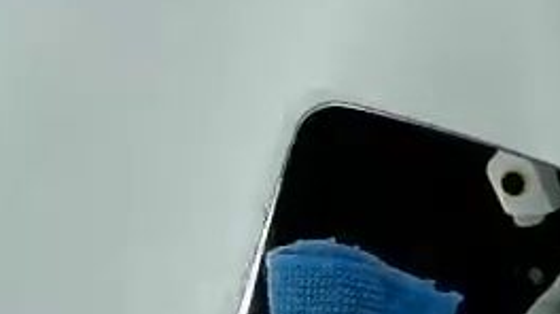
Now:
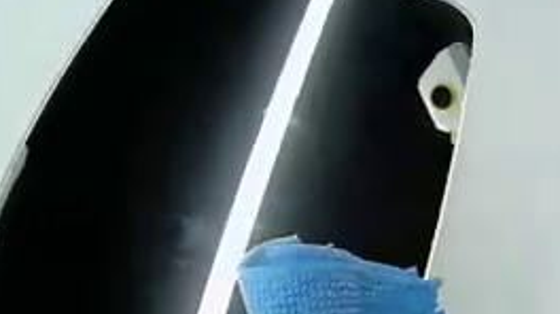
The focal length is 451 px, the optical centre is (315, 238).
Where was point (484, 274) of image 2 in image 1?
out of view
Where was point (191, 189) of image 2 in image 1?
out of view
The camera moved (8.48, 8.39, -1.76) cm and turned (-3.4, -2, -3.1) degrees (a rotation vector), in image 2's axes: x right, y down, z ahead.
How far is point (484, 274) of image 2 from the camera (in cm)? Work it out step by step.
Same point in image 1: out of view, so can't triangulate
Depth by eye ~ 15.4 cm
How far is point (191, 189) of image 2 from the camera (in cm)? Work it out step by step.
Same point in image 1: out of view, so can't triangulate
Depth by eye ~ 15.4 cm
